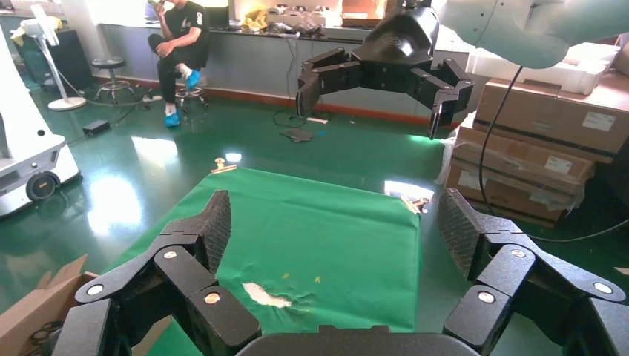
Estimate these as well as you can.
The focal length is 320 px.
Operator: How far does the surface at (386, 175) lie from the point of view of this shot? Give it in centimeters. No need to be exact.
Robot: 223 centimeters
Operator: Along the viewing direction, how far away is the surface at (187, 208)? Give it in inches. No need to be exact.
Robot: 31 inches
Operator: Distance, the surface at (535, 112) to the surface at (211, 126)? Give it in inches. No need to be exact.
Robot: 94 inches
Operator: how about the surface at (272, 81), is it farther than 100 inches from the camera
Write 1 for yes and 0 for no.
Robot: 1
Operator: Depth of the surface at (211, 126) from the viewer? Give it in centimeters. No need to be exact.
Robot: 285 centimeters
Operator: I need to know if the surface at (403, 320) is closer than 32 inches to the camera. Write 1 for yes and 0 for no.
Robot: 1
